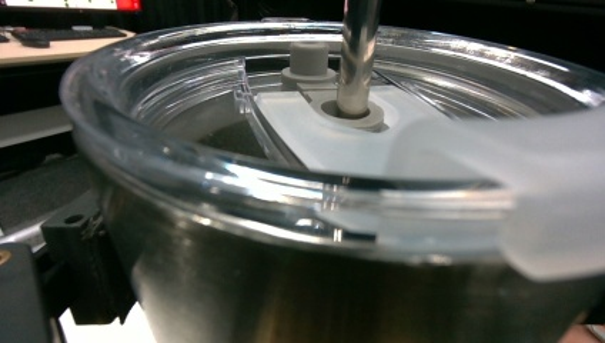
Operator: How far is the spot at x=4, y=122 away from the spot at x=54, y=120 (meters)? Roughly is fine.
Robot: 0.2
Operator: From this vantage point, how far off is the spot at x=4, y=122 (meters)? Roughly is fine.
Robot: 1.5
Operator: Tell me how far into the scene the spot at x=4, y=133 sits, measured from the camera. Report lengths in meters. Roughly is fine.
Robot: 1.5
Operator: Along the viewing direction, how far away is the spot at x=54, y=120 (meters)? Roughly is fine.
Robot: 1.6
